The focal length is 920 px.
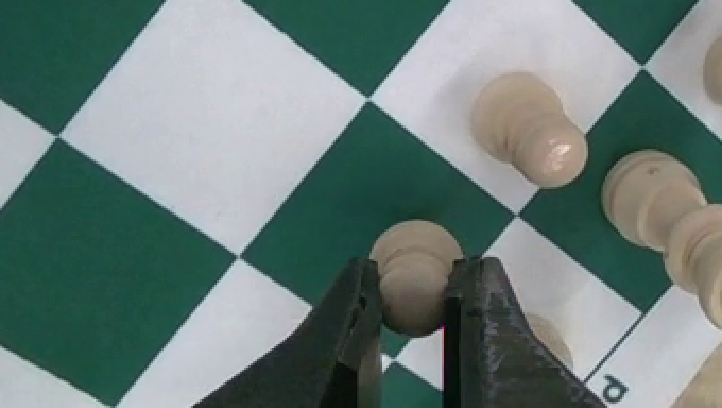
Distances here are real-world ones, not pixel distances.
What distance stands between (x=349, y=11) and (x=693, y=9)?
6.4 centimetres

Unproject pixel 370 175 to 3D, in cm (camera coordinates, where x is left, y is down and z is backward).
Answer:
(-0.2, -0.5, -16.7)

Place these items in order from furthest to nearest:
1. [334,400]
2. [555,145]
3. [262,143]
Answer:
[262,143], [555,145], [334,400]

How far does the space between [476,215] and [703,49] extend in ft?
0.176

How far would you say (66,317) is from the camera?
170 millimetres

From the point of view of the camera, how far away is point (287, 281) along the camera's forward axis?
0.565 ft

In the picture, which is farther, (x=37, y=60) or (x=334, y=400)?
(x=37, y=60)

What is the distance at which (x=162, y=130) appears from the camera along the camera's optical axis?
0.523 feet

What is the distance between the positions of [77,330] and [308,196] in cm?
4.7

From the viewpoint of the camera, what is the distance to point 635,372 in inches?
7.45

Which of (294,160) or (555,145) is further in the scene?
(294,160)

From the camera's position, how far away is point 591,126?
0.168 metres

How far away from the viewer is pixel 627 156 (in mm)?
171

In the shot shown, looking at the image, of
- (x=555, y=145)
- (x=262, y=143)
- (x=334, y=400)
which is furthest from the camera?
(x=262, y=143)

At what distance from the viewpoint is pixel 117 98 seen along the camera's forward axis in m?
0.156

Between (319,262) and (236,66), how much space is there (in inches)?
1.55

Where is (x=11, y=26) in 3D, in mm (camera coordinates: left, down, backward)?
(55, -28, -150)

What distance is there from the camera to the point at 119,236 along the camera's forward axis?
165 millimetres

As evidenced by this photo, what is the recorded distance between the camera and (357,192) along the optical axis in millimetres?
168

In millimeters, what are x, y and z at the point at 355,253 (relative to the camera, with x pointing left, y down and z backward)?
(0, 9, -172)

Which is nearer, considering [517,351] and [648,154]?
[517,351]

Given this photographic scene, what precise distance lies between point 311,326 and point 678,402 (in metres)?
0.113

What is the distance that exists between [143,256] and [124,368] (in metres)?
0.022
